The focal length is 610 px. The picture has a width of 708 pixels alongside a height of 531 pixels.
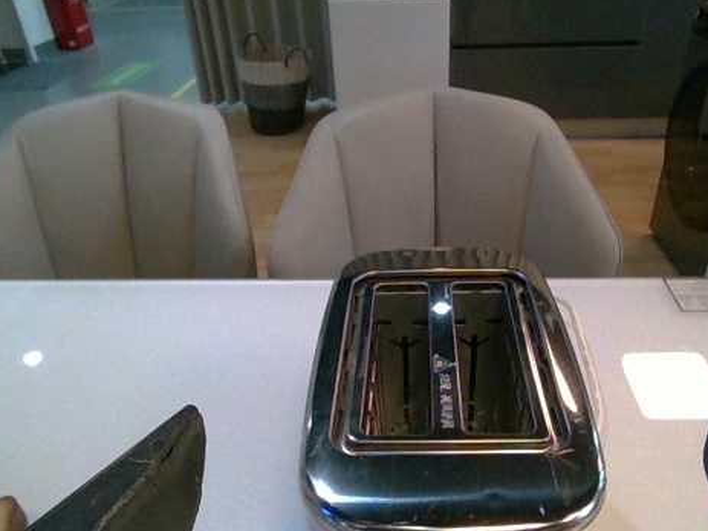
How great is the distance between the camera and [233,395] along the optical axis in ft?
2.024

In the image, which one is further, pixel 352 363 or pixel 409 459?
pixel 352 363

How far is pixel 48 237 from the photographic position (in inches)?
39.64

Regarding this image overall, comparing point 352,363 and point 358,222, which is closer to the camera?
point 352,363

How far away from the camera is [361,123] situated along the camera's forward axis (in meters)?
0.893

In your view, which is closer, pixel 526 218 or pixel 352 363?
pixel 352 363

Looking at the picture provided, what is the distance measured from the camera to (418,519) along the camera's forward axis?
0.257 m

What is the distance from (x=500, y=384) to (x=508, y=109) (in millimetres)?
575

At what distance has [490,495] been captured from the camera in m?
0.262

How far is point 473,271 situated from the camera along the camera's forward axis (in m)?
0.423

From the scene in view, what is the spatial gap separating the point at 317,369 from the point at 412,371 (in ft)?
0.415

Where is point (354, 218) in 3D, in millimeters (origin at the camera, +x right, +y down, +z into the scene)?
(1, -69, 903)

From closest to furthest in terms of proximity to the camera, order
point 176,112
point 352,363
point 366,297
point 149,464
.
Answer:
point 149,464 → point 352,363 → point 366,297 → point 176,112

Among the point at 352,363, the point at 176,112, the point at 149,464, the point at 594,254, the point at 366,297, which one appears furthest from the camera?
the point at 176,112

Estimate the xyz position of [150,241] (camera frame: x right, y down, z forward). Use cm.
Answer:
(-32.5, -3.8, 101.1)

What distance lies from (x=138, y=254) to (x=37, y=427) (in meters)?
0.470

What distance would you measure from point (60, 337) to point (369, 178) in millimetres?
452

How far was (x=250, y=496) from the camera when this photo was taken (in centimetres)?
50.5

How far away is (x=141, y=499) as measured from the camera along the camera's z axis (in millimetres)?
79

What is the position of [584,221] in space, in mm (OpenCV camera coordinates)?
(321, -62, 827)

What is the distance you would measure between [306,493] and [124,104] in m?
0.862

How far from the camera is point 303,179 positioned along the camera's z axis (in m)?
0.878

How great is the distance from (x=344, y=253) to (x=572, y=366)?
0.580 metres
